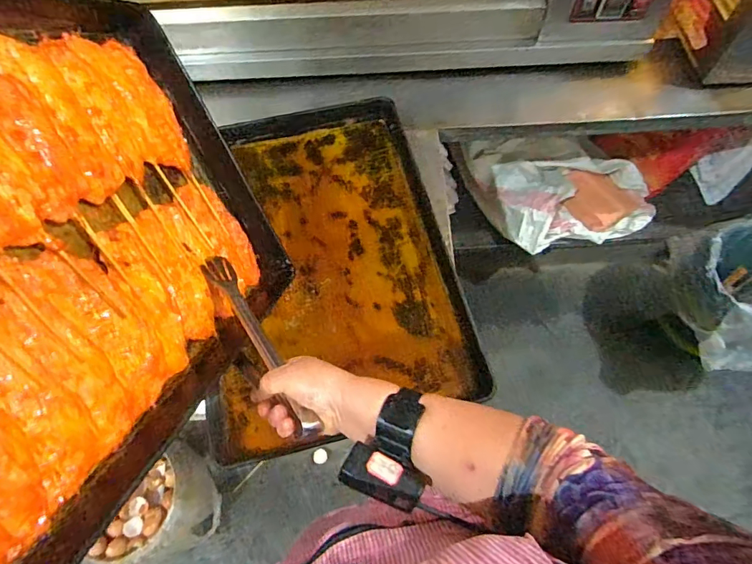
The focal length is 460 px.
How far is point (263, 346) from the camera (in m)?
0.50
